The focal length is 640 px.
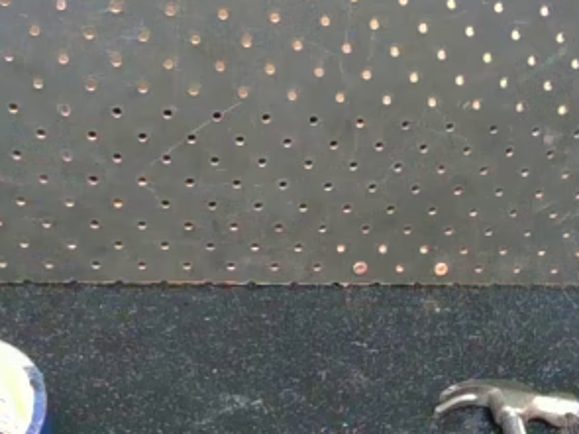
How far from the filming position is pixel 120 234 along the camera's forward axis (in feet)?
1.154

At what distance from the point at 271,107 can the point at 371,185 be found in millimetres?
73

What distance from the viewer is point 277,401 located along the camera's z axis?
30.1 cm

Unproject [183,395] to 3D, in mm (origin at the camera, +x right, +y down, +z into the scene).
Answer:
(-50, 84, 298)

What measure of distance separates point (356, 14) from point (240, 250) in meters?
0.141

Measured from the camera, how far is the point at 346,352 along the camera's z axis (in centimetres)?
33.7

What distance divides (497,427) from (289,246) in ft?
0.472

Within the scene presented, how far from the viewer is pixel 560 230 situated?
39.3cm

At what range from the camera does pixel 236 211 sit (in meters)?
0.356

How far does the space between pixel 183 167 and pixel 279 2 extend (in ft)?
0.319

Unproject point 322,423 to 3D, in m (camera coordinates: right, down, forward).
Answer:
(0.015, 0.094, 0.293)

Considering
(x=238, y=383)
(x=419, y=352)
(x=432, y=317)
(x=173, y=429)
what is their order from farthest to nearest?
(x=432, y=317) → (x=419, y=352) → (x=238, y=383) → (x=173, y=429)

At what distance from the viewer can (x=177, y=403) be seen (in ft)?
0.961

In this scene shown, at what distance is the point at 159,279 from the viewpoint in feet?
1.205

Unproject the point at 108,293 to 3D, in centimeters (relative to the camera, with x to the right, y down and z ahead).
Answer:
(-10.2, 4.3, 35.7)

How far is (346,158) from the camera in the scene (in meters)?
0.352

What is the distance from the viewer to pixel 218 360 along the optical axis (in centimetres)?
32.0

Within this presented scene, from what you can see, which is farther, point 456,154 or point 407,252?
point 407,252

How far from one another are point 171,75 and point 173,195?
0.065m

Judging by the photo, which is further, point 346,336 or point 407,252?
point 407,252

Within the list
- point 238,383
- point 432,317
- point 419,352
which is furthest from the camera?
point 432,317

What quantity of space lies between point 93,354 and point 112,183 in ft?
0.295

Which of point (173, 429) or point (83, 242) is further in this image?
point (83, 242)
